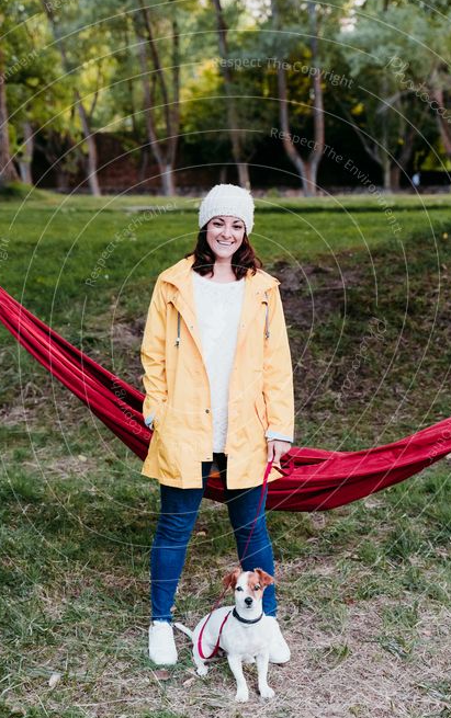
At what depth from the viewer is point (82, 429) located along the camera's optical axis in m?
6.21

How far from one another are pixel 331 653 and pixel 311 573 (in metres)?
0.67

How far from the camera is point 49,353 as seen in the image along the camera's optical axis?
4.12 metres

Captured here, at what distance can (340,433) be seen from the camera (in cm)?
601

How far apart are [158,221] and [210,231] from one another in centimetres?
784

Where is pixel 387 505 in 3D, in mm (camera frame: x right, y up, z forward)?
(870, -788, 5003)

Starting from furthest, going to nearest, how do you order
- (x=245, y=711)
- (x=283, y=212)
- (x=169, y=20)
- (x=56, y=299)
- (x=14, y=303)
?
(x=169, y=20), (x=283, y=212), (x=56, y=299), (x=14, y=303), (x=245, y=711)

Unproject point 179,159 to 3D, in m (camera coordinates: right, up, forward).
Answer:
(-1.54, 6.65, 31.10)

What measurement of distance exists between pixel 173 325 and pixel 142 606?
141 centimetres

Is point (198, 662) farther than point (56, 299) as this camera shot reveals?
No

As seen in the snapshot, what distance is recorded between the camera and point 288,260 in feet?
27.0

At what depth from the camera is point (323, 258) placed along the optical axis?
8.28 metres

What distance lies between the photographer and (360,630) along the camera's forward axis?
3.87 metres

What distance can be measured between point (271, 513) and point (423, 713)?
1.70 metres

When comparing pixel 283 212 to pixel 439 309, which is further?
pixel 283 212

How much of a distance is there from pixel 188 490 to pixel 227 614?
0.47 m

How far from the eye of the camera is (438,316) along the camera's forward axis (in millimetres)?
7110

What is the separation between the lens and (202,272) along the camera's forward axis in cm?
340

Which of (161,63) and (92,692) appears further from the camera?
(161,63)

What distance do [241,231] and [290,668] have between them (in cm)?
169

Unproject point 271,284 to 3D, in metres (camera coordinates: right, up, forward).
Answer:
(0.17, 0.27, 3.40)

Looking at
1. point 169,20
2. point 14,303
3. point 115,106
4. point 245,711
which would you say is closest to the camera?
point 245,711

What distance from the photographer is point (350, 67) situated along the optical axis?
24.9 meters
